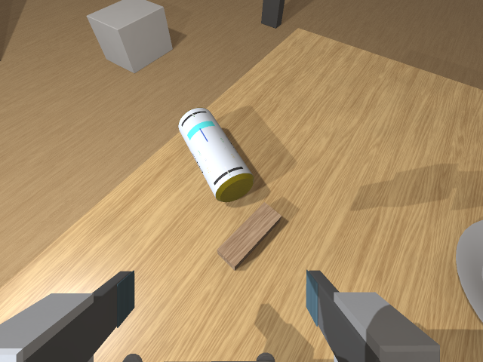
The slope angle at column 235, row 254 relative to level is 0°.
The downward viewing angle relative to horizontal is 57°.
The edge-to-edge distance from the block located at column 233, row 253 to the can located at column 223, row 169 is 2.5 centimeters.
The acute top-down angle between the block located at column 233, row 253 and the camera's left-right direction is 47°.
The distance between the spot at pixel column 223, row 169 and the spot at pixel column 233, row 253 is 9.5 centimeters.
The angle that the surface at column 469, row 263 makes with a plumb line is 70°.
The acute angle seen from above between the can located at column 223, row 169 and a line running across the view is 62°.
